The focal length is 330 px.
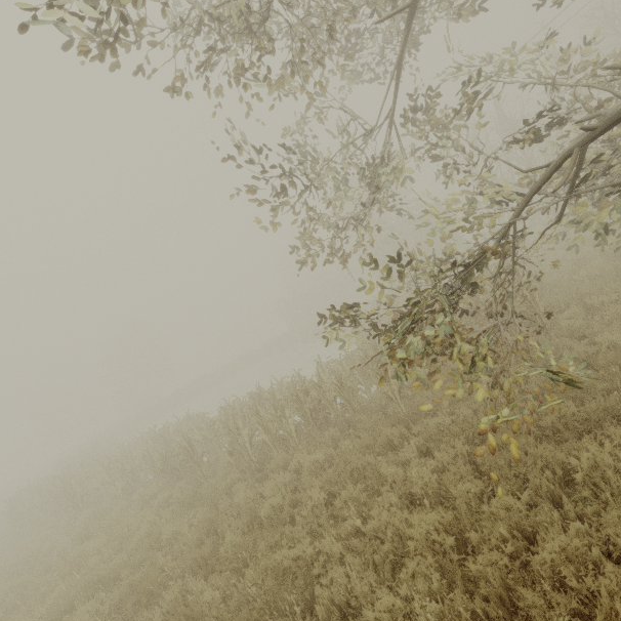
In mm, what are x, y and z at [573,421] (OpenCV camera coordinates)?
(4044, 1712, 5082)

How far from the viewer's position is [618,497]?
12.7 feet

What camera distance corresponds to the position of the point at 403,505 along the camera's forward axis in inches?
210

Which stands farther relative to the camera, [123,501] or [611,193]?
[123,501]

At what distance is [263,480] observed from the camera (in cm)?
919

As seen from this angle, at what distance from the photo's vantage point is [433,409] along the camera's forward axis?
759cm

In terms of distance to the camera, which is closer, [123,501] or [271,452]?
[271,452]

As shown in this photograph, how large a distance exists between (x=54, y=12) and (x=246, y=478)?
9.39 m

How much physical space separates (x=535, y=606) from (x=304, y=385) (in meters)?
6.62

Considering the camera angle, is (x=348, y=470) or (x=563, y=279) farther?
(x=563, y=279)

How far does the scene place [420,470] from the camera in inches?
215

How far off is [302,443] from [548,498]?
5460mm

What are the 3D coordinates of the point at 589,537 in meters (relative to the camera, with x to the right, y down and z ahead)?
(2.92, 2.38, 3.47)

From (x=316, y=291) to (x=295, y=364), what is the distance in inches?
825

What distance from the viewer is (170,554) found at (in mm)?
7431

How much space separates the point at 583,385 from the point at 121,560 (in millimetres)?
10583

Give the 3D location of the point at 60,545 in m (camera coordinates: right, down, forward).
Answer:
(-8.65, 8.15, 11.48)

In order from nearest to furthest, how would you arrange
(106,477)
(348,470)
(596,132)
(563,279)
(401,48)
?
(596,132)
(401,48)
(348,470)
(563,279)
(106,477)

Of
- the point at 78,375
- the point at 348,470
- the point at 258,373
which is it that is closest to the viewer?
the point at 348,470

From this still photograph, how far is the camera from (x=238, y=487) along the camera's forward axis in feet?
28.6

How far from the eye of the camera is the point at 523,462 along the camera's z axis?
4.80 metres

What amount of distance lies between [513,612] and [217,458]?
33.7ft
